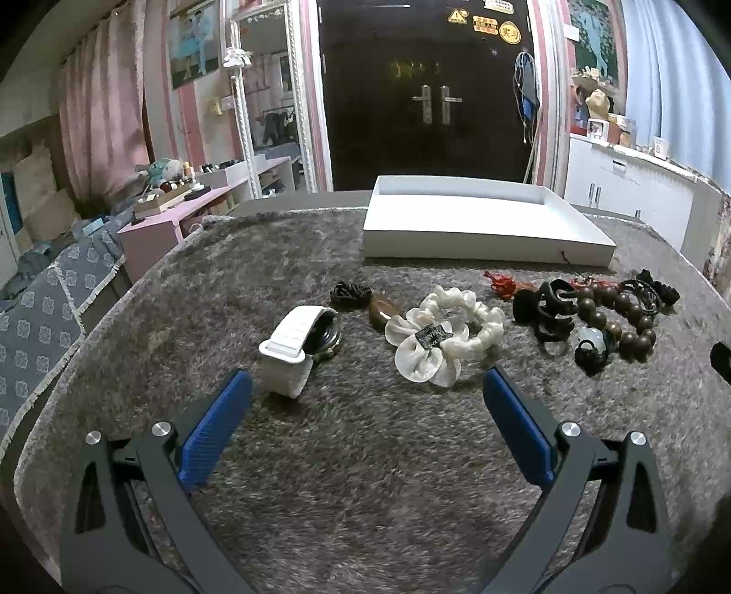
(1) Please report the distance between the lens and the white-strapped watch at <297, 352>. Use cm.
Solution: 15.9 centimetres
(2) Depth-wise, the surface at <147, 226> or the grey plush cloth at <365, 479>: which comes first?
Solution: the grey plush cloth at <365, 479>
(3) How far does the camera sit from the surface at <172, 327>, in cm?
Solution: 22.9 centimetres
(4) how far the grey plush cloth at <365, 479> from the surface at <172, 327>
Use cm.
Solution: 22.6 centimetres
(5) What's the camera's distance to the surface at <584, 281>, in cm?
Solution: 25.0 centimetres
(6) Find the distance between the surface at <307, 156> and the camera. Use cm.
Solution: 148.6 centimetres
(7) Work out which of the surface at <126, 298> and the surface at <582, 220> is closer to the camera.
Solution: the surface at <126, 298>
